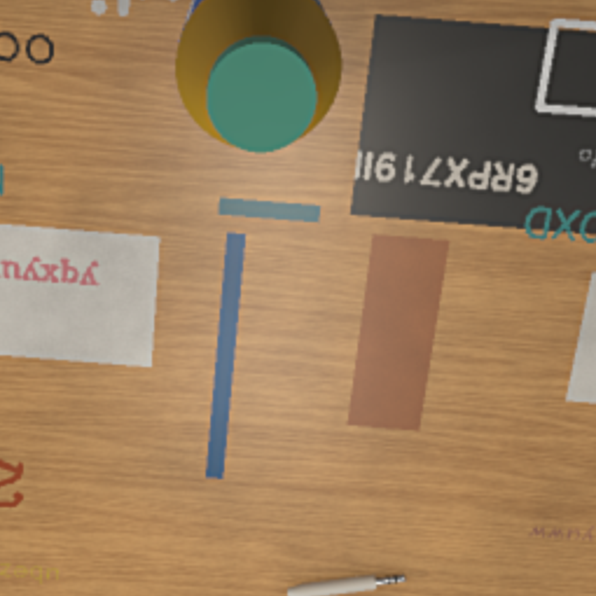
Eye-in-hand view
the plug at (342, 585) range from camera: 55.7cm
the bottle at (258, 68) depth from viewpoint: 32.2cm
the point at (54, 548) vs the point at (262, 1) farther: the point at (54, 548)
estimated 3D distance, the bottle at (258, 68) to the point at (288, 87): 1.0cm
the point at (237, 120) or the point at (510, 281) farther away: the point at (510, 281)
